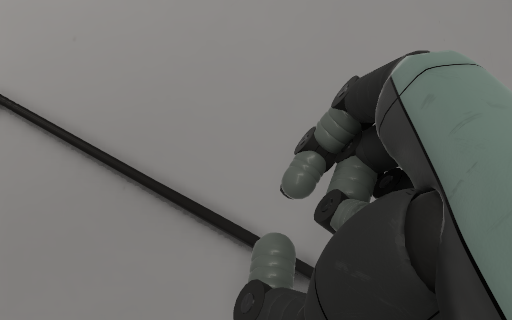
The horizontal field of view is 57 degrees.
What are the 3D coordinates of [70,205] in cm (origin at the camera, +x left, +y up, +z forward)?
(8.4, -2.1, 21.2)

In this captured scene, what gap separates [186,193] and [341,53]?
0.544 ft

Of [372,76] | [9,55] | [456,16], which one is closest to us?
[372,76]

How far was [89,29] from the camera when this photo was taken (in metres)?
0.242

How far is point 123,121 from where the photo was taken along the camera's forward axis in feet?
0.778

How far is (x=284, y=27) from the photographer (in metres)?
0.316

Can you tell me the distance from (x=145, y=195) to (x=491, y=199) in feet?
0.586

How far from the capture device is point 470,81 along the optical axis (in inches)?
4.43

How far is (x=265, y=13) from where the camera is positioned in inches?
12.24

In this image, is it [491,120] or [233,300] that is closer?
[491,120]

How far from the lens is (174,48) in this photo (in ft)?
0.872

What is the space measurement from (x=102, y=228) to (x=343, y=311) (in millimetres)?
144

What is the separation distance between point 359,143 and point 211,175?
10.0cm

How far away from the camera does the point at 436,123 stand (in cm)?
10.5

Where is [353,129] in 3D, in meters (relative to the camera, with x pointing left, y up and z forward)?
(-0.038, 0.012, 0.182)

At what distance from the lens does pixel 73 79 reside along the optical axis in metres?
0.230

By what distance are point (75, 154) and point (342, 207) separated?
5.11 inches

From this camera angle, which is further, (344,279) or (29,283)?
(29,283)

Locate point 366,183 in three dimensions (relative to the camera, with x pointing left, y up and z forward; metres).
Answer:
(-0.041, -0.009, 0.173)

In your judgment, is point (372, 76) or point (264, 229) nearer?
point (372, 76)

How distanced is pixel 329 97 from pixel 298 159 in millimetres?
142

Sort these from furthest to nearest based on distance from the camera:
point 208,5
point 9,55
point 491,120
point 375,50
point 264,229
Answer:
point 375,50 → point 208,5 → point 264,229 → point 9,55 → point 491,120

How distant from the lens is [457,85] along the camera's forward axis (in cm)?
11.1
